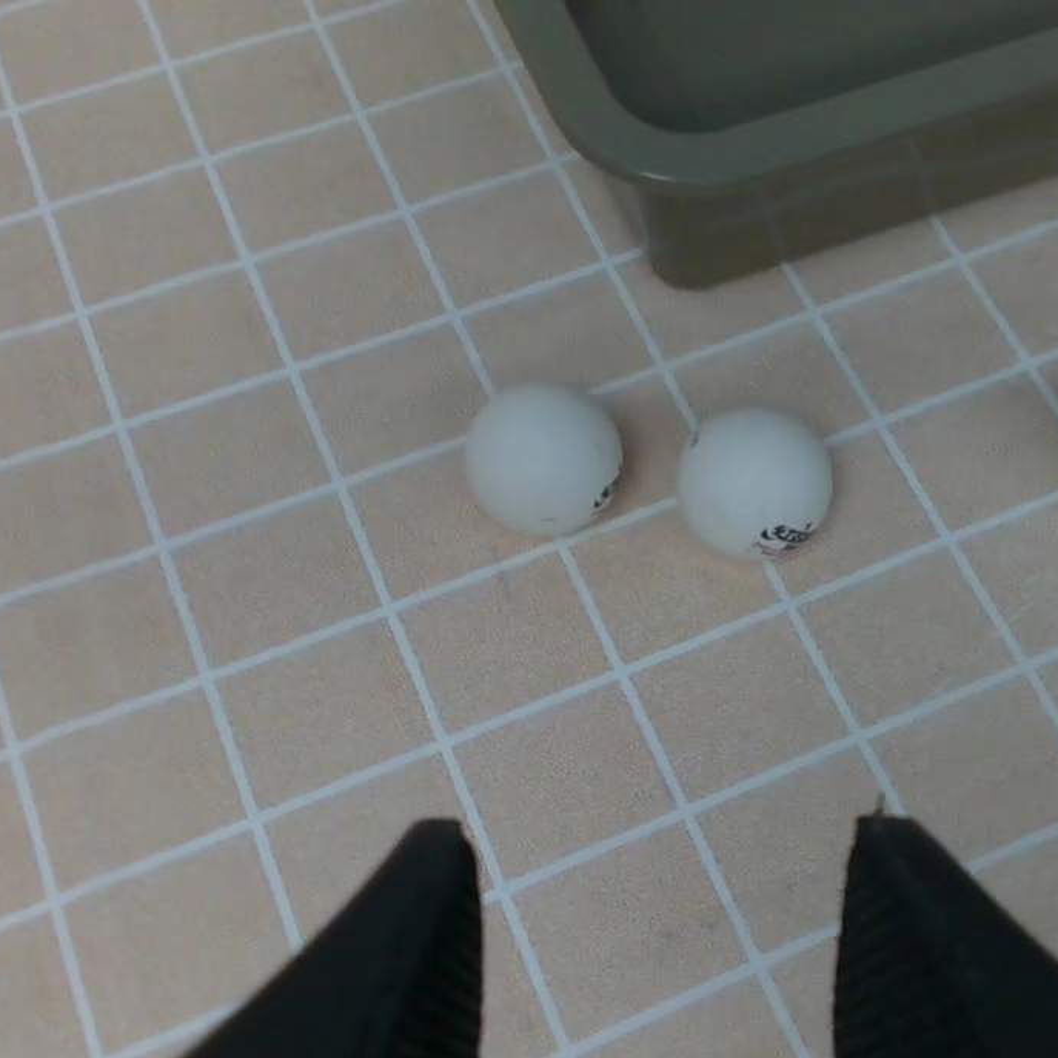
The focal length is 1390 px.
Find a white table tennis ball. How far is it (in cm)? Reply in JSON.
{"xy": [753, 479], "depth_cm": 33.7}
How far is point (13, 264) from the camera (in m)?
0.40
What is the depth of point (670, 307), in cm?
40.1
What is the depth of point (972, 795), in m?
0.34
